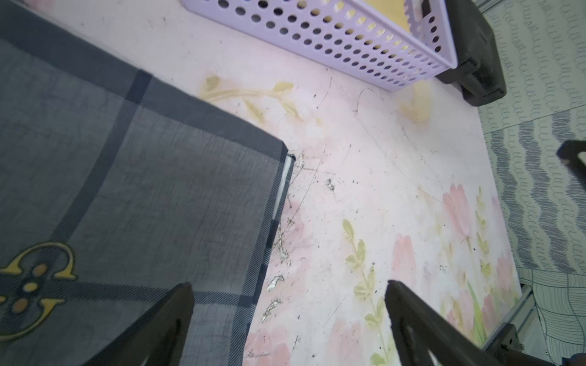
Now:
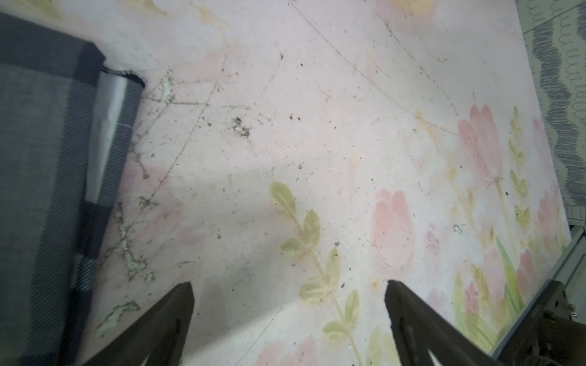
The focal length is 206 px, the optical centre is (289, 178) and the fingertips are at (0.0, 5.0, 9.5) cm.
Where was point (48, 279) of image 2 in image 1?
[257, 256]
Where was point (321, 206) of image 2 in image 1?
[366, 238]
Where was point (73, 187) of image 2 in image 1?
[271, 210]
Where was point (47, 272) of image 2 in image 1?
[257, 252]
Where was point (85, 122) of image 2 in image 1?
[278, 180]
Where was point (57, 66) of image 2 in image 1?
[275, 155]
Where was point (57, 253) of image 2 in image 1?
[262, 243]
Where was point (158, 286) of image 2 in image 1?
[292, 269]
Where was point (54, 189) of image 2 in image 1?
[264, 211]
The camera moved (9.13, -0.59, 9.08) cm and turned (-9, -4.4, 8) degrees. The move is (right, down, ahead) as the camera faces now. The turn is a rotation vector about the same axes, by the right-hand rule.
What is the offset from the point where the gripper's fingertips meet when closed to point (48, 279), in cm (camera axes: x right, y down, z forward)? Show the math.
In image 1: (257, 256)
Lens distortion: small
With the camera's turn undone = (257, 256) rotated by (9, 4.4, -8) degrees = (282, 223)
Parallax in x = 282 − 48 = 234 px
Pixels from centre = 282 − 289 = -7 px
Depth = (focal length × move right − pixels from centre × move ahead) / parallax = (206 × 9.13 − (-7) × 9.08) / 234 = (1880.78 − (-63.56)) / 234 = 1944.34 / 234 = 8.3 cm
Right of the camera ≈ -9.7 cm
Down from the camera ≈ 3.8 cm
Offset = (right, down, depth) − fingertips = (-9.7, 3.8, 8.3) − (0.0, 5.0, 9.5) = (-9.7, -1.2, -1.2) cm
Between the fingers? no
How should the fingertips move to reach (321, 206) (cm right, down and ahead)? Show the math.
In image 1: (366, 238)
Lens distortion: small
With the camera's turn undone = (366, 238) rotated by (9, 4.4, -8) degrees = (388, 193)
Parallax in x = 388 − 321 = 67 px
Pixels from centre = 388 − 289 = 99 px
Depth = (focal length × move right − pixels from centre × move ahead) / parallax = (206 × 9.13 − 99 × 9.08) / 67 = (1880.78 − 898.92) / 67 = 981.86 / 67 = 14.7 cm
Right of the camera = (x − centre x) × depth / focal length = (321 − 289) × 14.7 / 206 = 2.3 cm
Down from the camera = (y − centre y) × depth / focal length = (206 − 178) × 14.7 / 206 = 2.0 cm
Offset = (right, down, depth) − fingertips = (2.3, 2.0, 14.7) − (0.0, 5.0, 9.5) = (2.3, -3.0, 5.2) cm
Between the fingers? no
